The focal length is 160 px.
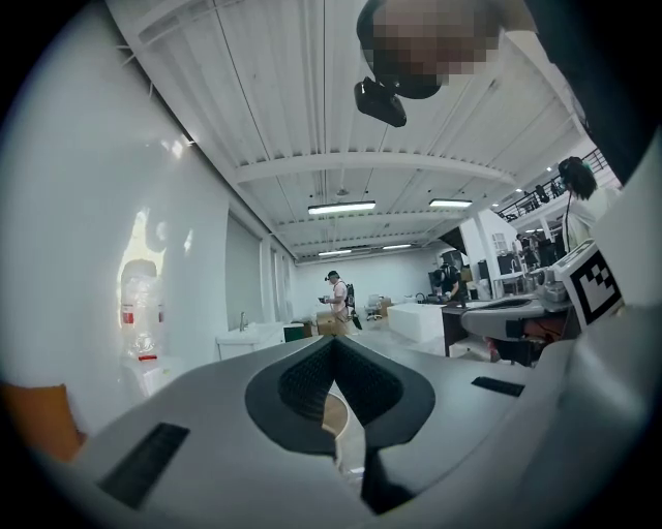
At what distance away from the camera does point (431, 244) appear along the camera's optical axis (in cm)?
547.6

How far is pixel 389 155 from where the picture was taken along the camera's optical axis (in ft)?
5.948

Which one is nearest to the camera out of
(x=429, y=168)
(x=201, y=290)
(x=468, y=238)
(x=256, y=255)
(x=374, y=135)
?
(x=201, y=290)

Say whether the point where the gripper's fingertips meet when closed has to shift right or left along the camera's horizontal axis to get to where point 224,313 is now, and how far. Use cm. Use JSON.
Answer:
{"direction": "left", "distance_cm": 127.1}

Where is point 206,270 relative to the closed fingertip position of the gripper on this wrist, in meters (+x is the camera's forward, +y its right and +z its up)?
(1.284, -1.324, -0.022)

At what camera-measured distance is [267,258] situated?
3.431 metres

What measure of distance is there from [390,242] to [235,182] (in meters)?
4.653

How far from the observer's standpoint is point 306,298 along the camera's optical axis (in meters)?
5.112

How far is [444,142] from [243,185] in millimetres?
2974

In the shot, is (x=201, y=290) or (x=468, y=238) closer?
(x=201, y=290)

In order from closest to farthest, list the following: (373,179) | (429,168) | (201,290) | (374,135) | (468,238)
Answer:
(201,290), (374,135), (429,168), (373,179), (468,238)

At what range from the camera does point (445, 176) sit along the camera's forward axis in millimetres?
2345

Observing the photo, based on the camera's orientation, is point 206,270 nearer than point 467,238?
Yes

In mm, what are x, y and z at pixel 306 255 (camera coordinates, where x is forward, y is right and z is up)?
(5092, -805, 242)

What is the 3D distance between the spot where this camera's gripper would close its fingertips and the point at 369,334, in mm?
4209

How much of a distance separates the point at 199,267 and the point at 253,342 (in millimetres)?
937

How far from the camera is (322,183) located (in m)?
2.409

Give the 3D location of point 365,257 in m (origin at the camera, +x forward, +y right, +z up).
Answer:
(5.397, 1.210, 0.185)

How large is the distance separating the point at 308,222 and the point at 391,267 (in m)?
3.360

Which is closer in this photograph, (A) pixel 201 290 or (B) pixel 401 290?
(A) pixel 201 290

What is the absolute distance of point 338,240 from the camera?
192.77 inches

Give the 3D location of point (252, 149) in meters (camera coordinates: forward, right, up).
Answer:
(1.530, -0.947, 1.383)

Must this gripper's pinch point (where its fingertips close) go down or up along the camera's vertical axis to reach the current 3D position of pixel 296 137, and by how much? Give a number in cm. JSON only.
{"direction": "up", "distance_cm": 151.8}

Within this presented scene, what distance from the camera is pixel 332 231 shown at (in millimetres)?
4365

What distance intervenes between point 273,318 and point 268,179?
9.124 ft

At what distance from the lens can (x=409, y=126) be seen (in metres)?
1.420

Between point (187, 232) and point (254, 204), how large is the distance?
4.848ft
